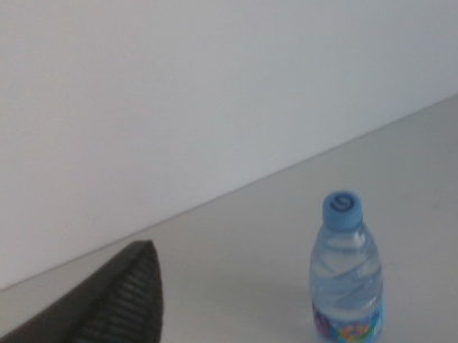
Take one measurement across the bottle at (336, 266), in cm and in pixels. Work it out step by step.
Real size: about 6.0 cm
Edge pixels: (310, 266), (381, 266)
Size in pixels = 381 - 310 = 71 px
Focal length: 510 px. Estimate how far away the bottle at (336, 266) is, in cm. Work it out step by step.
Depth = focal length * real size / size in pixels = 510 * 6.0 / 71 = 43.1 cm
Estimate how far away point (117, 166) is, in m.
0.586
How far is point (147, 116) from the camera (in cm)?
57.0
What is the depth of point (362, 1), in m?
0.631
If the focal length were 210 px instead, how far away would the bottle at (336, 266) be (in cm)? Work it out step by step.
Depth = focal length * real size / size in pixels = 210 * 6.0 / 71 = 17.7 cm
